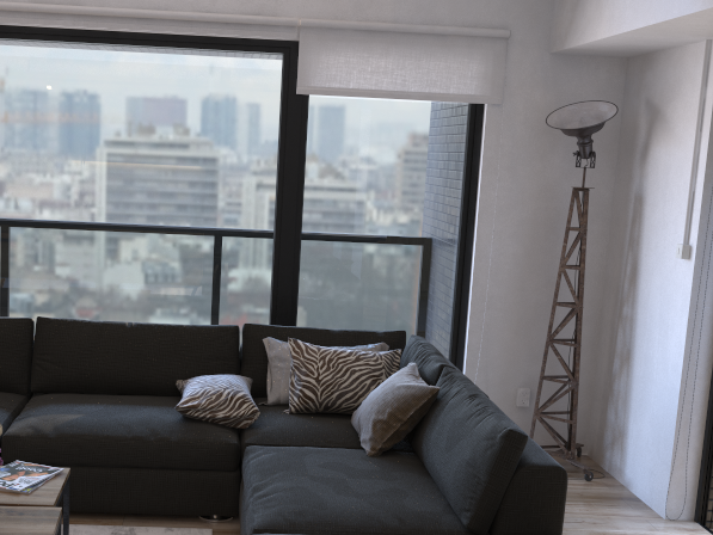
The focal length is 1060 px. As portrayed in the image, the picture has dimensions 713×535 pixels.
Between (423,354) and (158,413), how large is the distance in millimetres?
1165

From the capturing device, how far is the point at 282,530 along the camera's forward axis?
3277 mm

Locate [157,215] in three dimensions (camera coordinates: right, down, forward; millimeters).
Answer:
(-1016, -266, 5351)

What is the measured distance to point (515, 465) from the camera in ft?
10.9

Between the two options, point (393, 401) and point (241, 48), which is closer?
point (393, 401)

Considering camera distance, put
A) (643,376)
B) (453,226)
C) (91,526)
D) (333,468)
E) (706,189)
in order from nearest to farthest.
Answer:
(333,468)
(91,526)
(706,189)
(643,376)
(453,226)

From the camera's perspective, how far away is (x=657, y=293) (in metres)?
4.96

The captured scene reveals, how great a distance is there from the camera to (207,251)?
17.7ft

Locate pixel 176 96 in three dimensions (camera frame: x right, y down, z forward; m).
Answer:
(-0.90, -0.86, 5.30)

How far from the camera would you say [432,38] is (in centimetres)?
534

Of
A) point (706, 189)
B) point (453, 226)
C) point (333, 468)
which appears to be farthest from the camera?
point (453, 226)

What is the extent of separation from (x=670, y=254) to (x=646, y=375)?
0.58 metres

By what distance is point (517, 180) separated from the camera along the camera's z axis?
549cm

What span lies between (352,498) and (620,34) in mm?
2276

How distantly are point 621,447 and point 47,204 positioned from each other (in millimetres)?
3089

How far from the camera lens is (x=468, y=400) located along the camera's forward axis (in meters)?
3.81

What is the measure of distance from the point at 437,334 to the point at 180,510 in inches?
75.4

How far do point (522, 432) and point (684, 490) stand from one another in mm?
1721

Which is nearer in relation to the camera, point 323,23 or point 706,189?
point 706,189

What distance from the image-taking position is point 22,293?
17.4ft

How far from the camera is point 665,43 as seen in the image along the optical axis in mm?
4799

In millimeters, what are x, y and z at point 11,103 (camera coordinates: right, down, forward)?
(-1717, -820, 5193)
